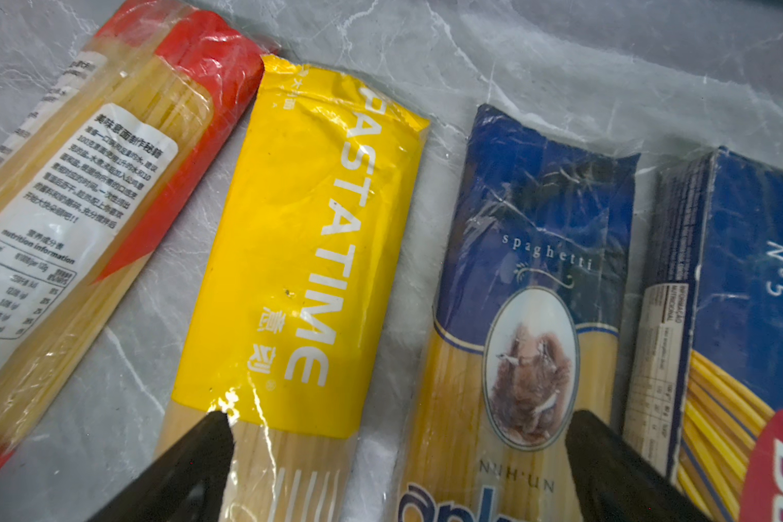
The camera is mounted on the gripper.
Suppose the dark blue Barilla pack gets flicked horizontally so it leaves the picture as soon as possible. Does it go right or left?
right
Suppose the dark blue Barilla pack gets flicked horizontally so it leaves the picture as soon as possible. Does it go left or right?
right
